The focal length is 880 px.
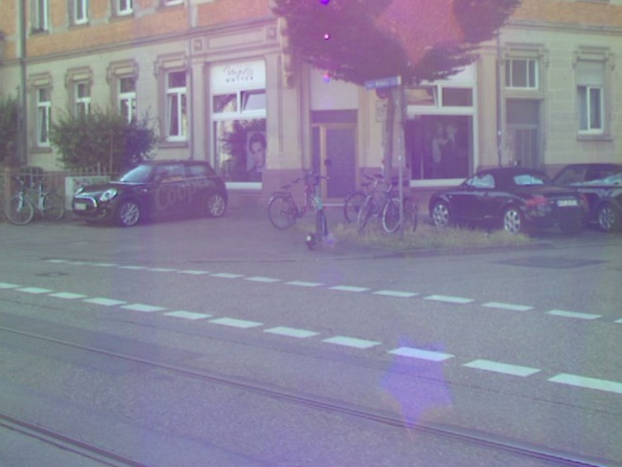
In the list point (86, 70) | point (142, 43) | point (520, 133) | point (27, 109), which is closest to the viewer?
point (520, 133)

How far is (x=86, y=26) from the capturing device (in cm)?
2864

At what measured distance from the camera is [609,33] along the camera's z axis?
2571 centimetres

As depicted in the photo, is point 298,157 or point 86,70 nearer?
point 298,157

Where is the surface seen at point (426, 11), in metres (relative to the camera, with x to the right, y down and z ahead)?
(2.21, -4.09, 16.43)

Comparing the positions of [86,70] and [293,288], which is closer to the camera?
[293,288]

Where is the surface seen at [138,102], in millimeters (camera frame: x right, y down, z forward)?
(-5317, -3926, 27079)

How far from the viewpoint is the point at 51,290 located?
423 inches

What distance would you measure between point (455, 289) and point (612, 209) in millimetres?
9723

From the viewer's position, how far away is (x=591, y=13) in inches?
1004

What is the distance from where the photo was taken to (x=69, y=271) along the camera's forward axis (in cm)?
1291

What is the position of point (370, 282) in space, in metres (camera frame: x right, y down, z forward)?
(0.77, 0.59, 11.22)

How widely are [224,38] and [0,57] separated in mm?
12219

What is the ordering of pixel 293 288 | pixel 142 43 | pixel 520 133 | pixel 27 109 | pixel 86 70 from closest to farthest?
1. pixel 293 288
2. pixel 520 133
3. pixel 142 43
4. pixel 86 70
5. pixel 27 109

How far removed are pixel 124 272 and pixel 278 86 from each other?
11.1 meters

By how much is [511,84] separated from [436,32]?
1080 centimetres

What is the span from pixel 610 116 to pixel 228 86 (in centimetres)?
1141

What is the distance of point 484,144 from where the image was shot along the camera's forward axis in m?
23.9

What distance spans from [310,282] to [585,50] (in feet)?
57.0

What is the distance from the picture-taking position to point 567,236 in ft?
59.4

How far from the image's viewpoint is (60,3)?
97.6 ft

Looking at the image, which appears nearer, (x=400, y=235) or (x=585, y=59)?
(x=400, y=235)

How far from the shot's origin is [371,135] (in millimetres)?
22612
